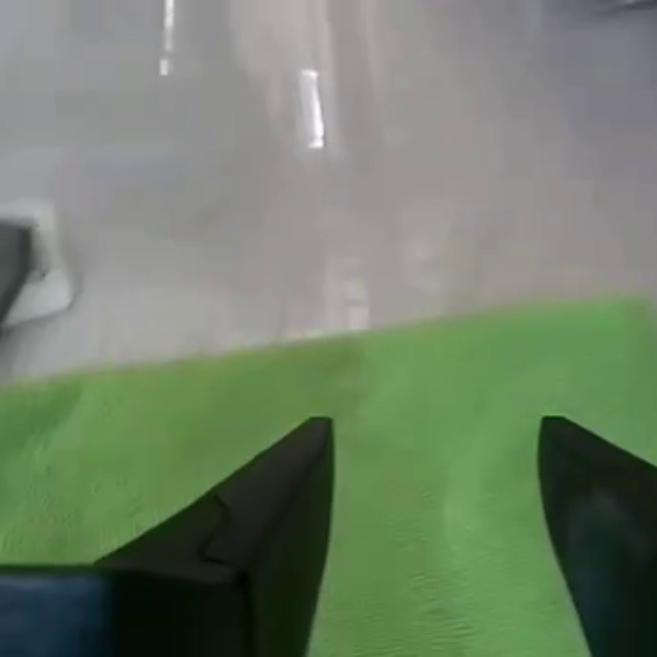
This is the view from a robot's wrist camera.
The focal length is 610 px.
[request] Tell the distance of the fingers tips to the green towel at pixel [440, 377].
1: 4 centimetres
2: 11 centimetres
3: 2 centimetres
4: 7 centimetres
[reply] 2
